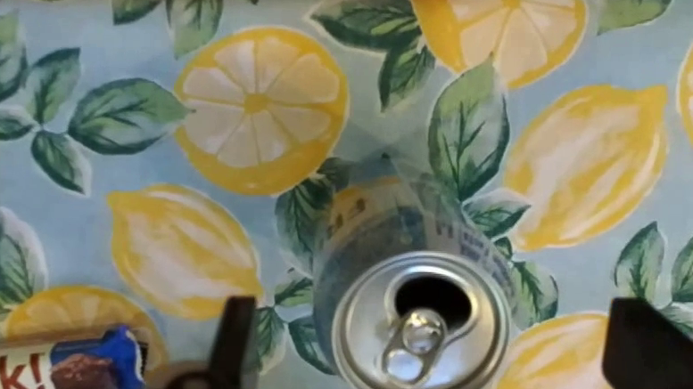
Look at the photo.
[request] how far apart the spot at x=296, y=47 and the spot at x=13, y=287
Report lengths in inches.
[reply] 7.1 in
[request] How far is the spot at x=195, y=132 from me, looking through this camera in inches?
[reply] 11.7 in
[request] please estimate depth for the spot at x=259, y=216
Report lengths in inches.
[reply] 12.1 in
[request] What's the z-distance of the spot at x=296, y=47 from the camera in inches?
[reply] 11.5 in
